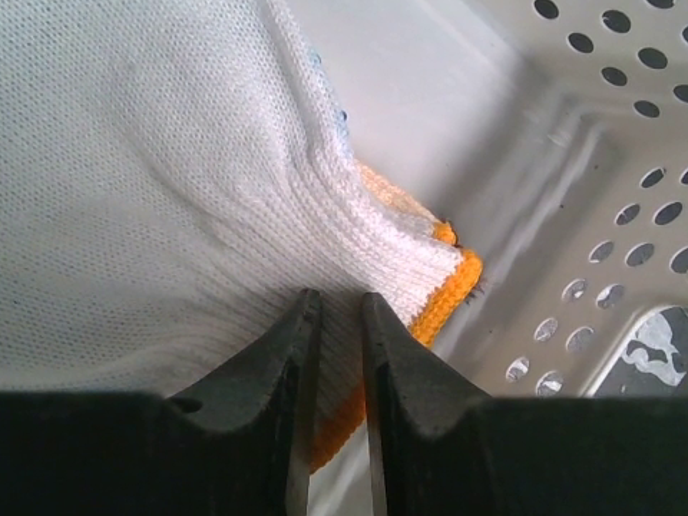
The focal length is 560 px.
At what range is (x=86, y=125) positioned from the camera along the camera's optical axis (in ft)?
0.431

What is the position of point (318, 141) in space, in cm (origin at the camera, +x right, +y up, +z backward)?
(-0.6, 2.8, -13.5)

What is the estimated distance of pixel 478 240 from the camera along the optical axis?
18.2 cm

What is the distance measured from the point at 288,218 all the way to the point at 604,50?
0.103 metres

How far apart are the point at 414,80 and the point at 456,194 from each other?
0.038m

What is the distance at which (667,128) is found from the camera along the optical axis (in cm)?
16.9

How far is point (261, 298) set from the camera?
0.138 metres

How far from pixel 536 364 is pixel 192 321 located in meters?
0.114

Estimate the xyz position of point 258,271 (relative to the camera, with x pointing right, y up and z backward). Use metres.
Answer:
(-0.021, -0.003, -0.137)

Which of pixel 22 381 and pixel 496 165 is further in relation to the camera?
pixel 496 165

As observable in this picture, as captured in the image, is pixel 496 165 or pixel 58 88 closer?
pixel 58 88

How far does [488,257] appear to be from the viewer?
0.183 metres

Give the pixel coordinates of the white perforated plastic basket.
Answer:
[641,15]

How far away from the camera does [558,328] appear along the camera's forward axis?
18.8 cm

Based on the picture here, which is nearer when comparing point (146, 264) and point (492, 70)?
point (146, 264)

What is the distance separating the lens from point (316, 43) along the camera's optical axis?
6.63 inches

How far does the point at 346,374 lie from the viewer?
5.69 inches

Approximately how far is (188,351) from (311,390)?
35 millimetres

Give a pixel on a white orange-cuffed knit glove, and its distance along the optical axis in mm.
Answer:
(111, 144), 133 mm
